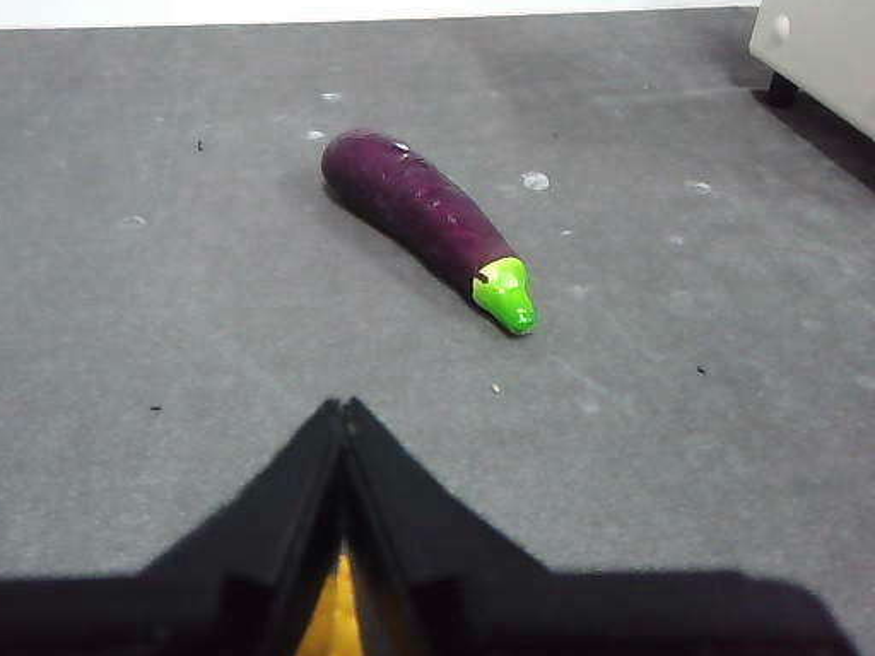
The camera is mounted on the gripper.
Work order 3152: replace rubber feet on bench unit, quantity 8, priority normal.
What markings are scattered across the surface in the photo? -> Pale spots and small dark specks
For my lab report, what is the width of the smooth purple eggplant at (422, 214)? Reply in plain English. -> About 1.6 inches across.
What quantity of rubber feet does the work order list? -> 8
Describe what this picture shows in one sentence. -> A purple eggplant with a bright green stem end lies on a grey surface, with part of a pale object at the upper right.
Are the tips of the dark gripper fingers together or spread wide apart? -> Together
